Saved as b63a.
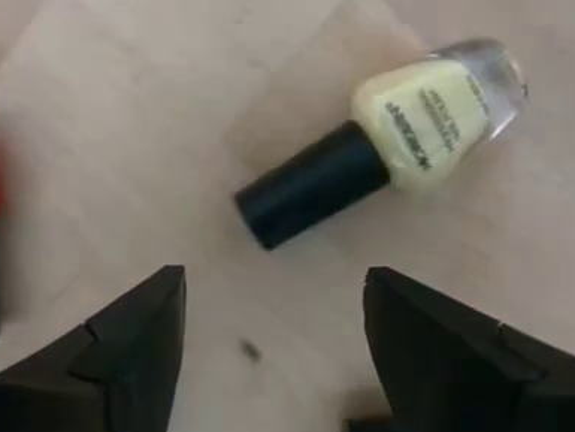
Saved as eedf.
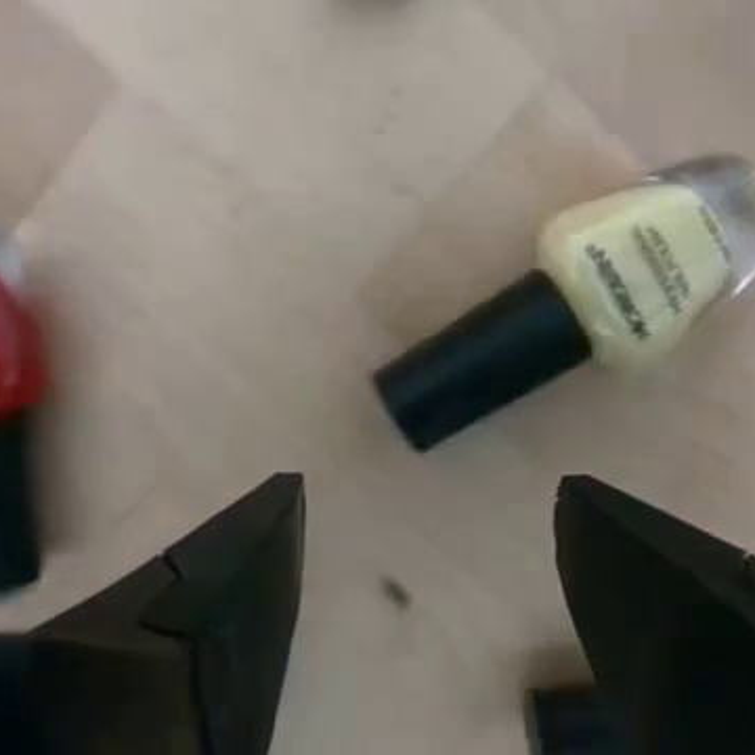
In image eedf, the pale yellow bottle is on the right.
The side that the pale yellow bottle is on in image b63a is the right.
